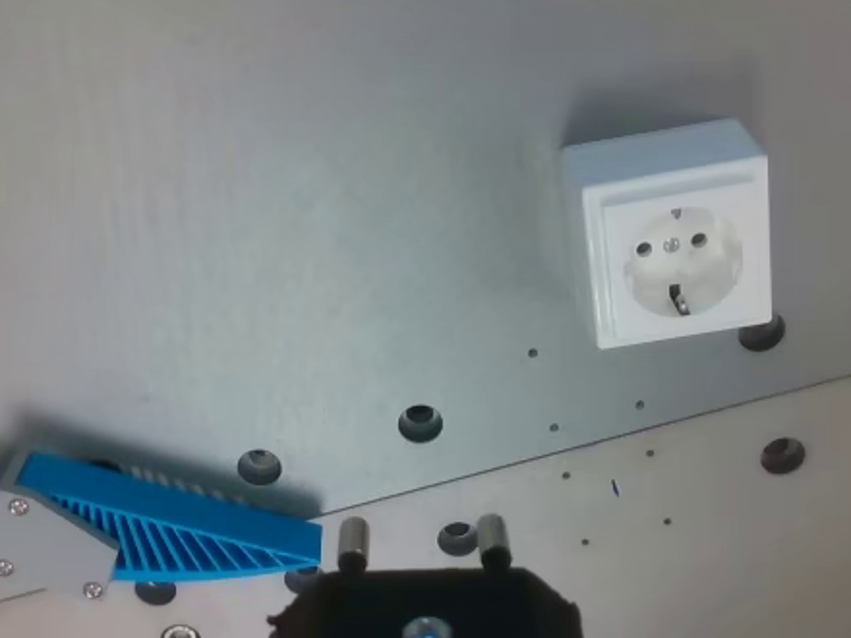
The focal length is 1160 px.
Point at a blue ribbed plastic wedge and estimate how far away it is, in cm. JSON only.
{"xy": [175, 534], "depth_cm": 45.8}
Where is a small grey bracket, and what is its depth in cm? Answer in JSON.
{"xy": [20, 544], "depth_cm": 45.0}
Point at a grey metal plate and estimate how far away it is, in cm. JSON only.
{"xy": [171, 182], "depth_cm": 42.9}
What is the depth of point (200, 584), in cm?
50.8
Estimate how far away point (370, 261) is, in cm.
44.5
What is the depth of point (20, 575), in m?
0.46
